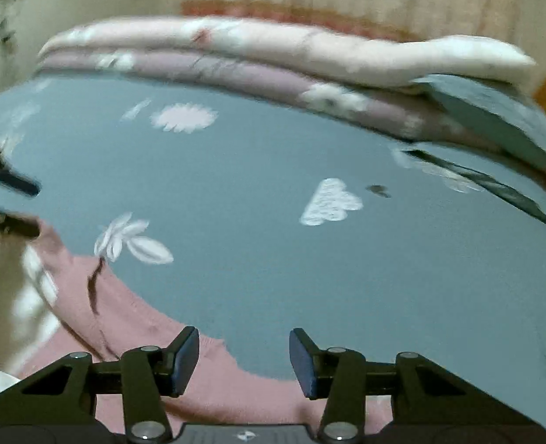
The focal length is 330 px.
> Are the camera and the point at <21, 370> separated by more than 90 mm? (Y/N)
Y
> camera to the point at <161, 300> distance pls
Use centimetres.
approx. 30.7 cm
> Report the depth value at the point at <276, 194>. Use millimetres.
approx. 468 mm
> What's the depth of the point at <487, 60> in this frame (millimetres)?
approx. 512 mm
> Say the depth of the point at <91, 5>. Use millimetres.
approx. 1621 mm
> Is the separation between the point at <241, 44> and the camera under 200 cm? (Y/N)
Y
